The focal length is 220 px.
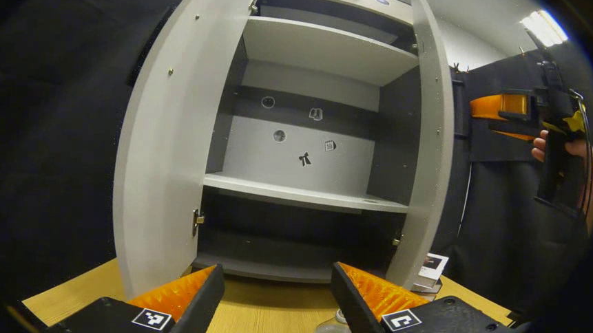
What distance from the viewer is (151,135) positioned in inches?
7.00

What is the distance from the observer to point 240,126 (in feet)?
2.161

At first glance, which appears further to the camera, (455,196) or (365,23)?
(455,196)

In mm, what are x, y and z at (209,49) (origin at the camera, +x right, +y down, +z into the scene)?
(-122, -193, 261)

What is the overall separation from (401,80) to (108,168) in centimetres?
114.2

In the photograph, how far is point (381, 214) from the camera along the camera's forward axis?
563 millimetres

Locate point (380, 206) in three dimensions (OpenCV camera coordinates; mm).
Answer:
(175, 93, 433)

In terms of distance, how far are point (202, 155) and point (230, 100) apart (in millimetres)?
271

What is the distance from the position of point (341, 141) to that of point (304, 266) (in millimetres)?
440

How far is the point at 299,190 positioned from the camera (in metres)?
0.475

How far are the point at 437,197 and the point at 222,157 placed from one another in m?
0.558

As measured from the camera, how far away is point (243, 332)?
0.315m

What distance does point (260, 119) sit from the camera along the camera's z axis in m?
0.664

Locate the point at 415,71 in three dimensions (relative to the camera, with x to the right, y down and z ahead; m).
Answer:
(0.327, -0.293, 0.492)

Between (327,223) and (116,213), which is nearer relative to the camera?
(116,213)

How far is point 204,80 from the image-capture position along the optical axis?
0.935 feet

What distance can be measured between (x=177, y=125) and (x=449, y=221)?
4.702ft

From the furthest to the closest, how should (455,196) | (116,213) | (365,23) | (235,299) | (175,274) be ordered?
1. (455,196)
2. (365,23)
3. (235,299)
4. (175,274)
5. (116,213)

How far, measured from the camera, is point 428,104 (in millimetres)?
416

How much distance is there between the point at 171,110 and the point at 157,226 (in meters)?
0.150

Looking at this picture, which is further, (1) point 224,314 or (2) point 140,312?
(1) point 224,314

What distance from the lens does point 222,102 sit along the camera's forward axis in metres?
0.484

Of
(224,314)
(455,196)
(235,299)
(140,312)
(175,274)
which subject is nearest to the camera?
(140,312)
